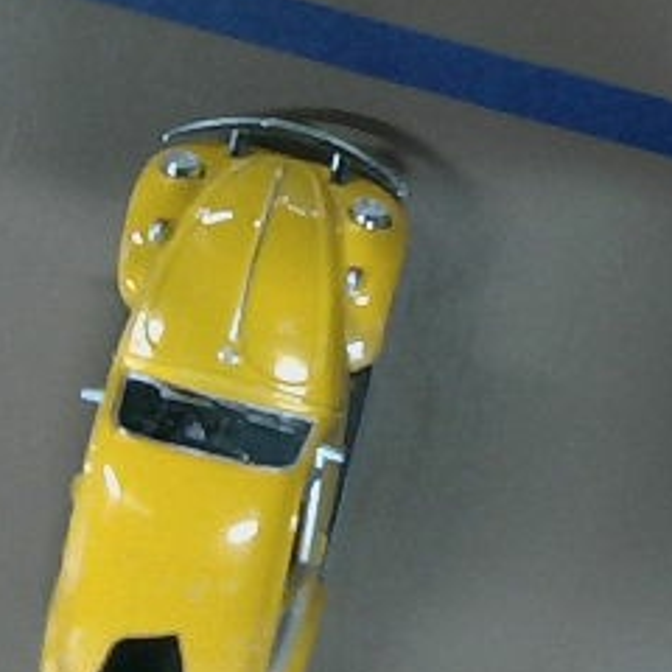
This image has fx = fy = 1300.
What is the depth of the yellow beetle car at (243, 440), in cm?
21.5
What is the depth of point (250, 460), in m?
0.212
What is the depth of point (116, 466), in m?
0.212
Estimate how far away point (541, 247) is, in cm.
24.0
